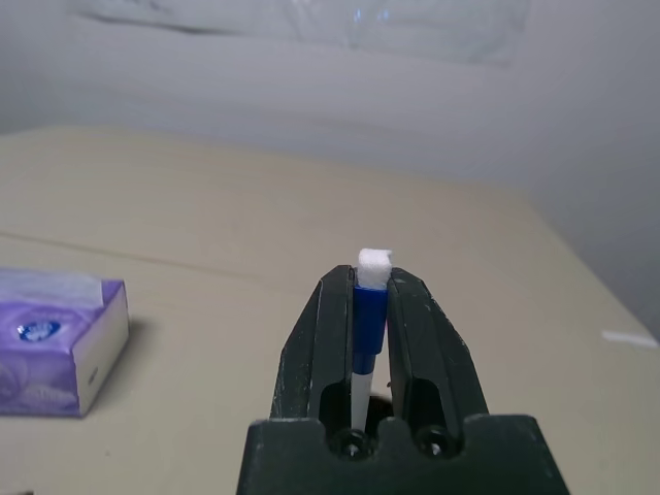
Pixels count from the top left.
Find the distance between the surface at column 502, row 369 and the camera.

0.393 meters

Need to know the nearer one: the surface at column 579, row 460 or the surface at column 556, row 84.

The surface at column 579, row 460

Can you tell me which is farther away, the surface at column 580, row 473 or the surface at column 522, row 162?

The surface at column 522, row 162

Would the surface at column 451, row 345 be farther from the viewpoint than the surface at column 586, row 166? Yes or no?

No

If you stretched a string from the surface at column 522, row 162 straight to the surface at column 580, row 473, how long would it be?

1.064 meters

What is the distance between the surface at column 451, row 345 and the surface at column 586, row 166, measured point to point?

1.353 meters

